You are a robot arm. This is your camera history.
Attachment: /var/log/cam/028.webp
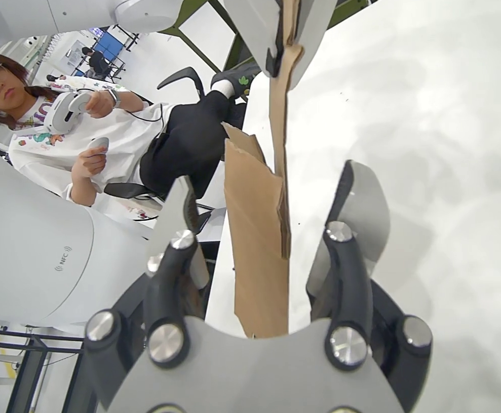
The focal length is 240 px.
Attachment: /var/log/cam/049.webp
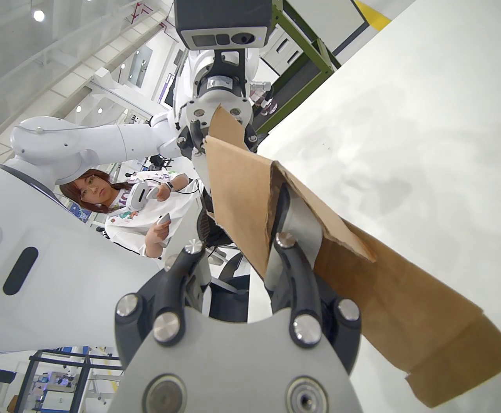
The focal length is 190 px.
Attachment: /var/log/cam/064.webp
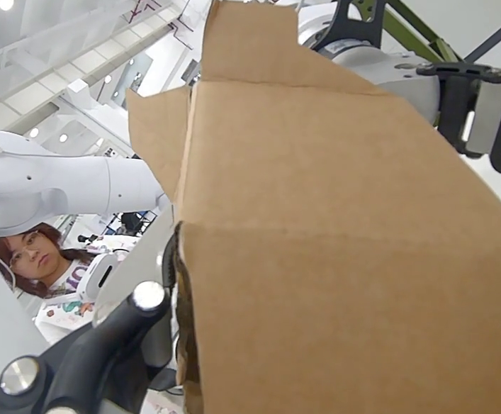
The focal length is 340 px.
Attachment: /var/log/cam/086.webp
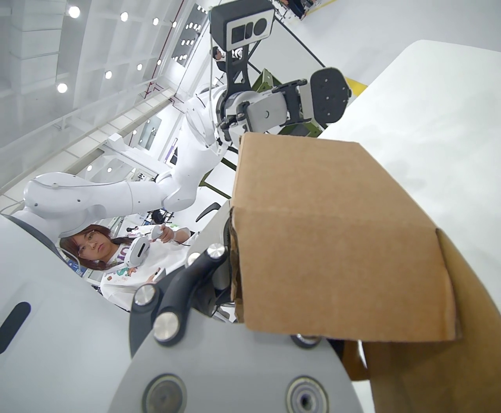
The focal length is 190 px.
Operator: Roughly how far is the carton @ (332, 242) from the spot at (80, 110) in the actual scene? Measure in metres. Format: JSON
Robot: {"value_m": 6.378}
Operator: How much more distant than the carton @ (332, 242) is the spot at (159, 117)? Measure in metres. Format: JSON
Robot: {"value_m": 6.031}
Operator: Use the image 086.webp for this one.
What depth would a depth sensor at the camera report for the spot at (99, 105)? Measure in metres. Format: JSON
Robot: {"value_m": 4.971}
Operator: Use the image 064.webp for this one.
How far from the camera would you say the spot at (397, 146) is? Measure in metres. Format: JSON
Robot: {"value_m": 0.107}
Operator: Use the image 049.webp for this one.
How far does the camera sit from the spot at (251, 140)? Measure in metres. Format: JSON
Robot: {"value_m": 0.192}
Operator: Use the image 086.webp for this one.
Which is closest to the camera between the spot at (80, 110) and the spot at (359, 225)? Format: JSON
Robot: {"value": "spot at (359, 225)"}
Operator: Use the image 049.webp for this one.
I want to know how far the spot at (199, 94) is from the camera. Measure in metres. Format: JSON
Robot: {"value_m": 0.221}
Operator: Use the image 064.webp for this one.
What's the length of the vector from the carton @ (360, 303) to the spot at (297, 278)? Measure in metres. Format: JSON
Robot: {"value_m": 0.013}
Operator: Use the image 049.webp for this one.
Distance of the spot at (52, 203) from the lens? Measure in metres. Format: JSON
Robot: {"value_m": 0.309}
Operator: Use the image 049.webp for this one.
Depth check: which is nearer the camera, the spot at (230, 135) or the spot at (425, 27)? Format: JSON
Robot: {"value": "spot at (230, 135)"}
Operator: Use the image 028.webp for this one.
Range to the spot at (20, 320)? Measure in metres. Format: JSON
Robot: {"value_m": 0.405}
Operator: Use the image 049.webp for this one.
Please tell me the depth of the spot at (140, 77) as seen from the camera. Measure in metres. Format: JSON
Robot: {"value_m": 5.297}
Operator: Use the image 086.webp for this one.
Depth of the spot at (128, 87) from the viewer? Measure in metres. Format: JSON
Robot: {"value_m": 5.623}
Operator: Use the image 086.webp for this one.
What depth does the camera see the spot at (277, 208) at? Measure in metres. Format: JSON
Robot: {"value_m": 0.074}
